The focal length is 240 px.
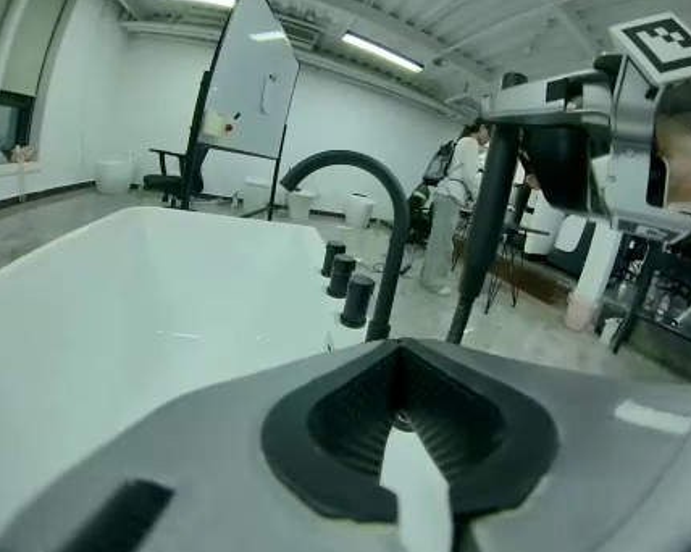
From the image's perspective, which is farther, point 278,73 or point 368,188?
point 368,188

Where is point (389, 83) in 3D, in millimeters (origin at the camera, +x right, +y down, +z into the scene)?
(633, -3248, 3246)

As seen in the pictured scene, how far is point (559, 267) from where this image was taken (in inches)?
87.02

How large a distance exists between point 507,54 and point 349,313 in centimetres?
372.3

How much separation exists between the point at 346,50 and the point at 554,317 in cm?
474.2

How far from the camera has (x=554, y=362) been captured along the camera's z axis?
1.199 metres

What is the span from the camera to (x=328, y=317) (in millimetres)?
481

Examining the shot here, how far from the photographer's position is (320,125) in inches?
143.56

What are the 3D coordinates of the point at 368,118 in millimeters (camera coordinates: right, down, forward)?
(331, -2806, 3758)

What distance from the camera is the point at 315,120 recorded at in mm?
3596

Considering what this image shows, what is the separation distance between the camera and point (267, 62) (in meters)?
1.169

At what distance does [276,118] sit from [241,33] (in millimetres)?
870

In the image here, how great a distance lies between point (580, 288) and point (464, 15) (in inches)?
125.13

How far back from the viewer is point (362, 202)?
3828 mm

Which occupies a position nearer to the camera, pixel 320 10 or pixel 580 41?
pixel 580 41

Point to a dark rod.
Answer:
(483, 234)

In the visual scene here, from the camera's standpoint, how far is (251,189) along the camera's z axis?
3.198 m

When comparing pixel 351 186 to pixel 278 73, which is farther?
pixel 351 186
